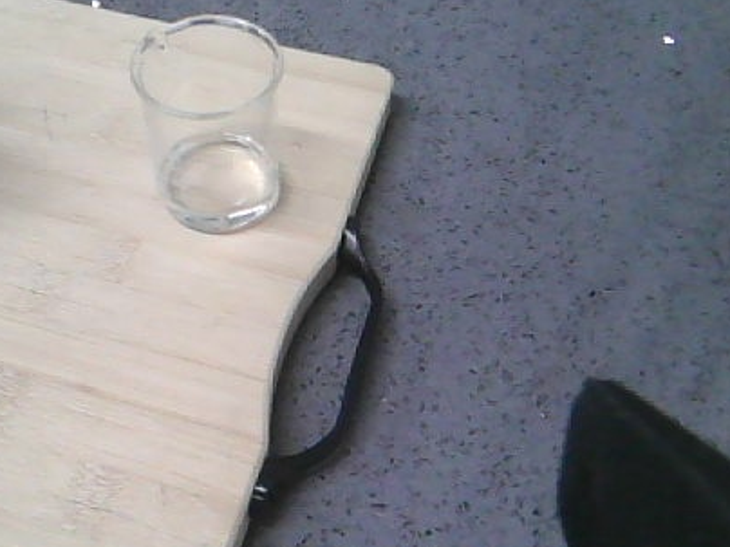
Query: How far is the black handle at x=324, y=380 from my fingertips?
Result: 18.0cm
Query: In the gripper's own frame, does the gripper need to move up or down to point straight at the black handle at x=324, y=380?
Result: down
